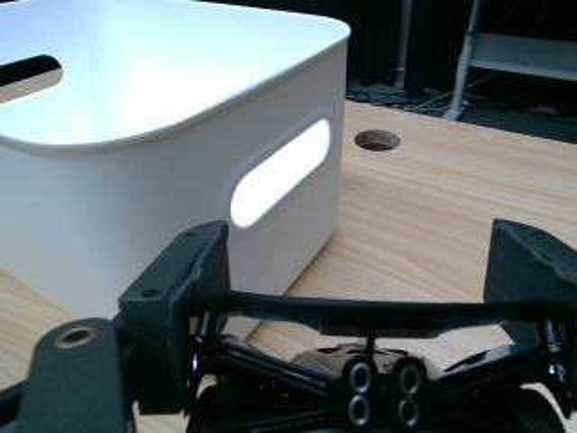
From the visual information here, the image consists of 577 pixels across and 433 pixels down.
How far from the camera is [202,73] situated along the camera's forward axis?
1.004 ft

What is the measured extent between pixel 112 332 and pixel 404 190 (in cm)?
30.7

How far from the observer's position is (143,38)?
1.055ft

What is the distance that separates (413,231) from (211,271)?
0.239 metres

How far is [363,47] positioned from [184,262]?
7.406 ft

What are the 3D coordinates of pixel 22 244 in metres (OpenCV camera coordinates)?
(-0.134, 0.014, 0.210)

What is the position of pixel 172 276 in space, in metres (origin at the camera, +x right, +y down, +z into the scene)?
(-0.021, 0.011, 0.073)

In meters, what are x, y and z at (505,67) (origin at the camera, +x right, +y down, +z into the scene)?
(0.962, -0.660, 1.647)

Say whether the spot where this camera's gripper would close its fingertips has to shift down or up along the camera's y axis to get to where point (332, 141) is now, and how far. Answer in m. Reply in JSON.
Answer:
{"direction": "up", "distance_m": 0.050}

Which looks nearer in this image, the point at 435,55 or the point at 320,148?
the point at 320,148

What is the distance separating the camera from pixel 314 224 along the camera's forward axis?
0.825ft

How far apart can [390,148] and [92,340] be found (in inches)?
14.62

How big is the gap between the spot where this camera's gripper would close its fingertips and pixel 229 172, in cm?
6.3

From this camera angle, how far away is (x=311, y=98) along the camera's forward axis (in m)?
0.185

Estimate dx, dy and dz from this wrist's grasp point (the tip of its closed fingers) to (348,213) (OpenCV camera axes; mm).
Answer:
(31, -9, 208)

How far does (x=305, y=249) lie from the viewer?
252mm

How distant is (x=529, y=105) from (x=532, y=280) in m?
2.183

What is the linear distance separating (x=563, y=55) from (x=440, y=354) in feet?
5.939

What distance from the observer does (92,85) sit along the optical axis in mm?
349

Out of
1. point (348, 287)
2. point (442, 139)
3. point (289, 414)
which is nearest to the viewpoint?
point (289, 414)

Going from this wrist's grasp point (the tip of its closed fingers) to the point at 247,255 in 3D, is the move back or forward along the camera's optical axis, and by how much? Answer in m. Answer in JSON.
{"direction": "forward", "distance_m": 0.080}

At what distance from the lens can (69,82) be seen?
0.336 meters

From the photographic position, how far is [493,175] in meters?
0.348

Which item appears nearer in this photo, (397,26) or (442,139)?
(442,139)

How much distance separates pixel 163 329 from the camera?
6.7 cm

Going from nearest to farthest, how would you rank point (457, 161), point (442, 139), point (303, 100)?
point (303, 100), point (457, 161), point (442, 139)

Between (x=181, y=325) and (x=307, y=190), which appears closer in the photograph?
(x=181, y=325)
